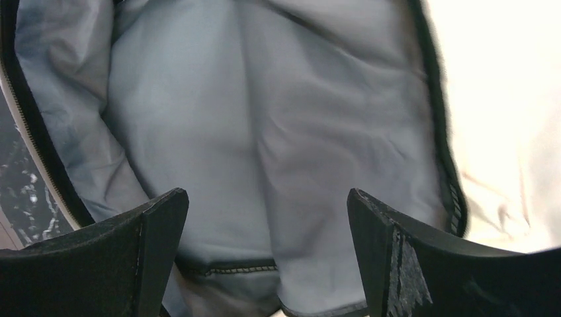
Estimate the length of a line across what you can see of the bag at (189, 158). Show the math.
Real span: about 27.9 cm
Opposite edges: (34, 158), (451, 158)
Apparent span = 451 - 34 = 417 px
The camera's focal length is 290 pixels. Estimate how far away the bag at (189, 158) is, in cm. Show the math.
Distance from the camera = focal length * real span / apparent span = 290 * 27.9 / 417 = 19.4 cm
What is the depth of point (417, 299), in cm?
7.5
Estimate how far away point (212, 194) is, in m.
0.255
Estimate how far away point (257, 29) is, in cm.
20.3
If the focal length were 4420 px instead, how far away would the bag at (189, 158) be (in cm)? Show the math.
Distance from the camera = focal length * real span / apparent span = 4420 * 27.9 / 417 = 295.7 cm
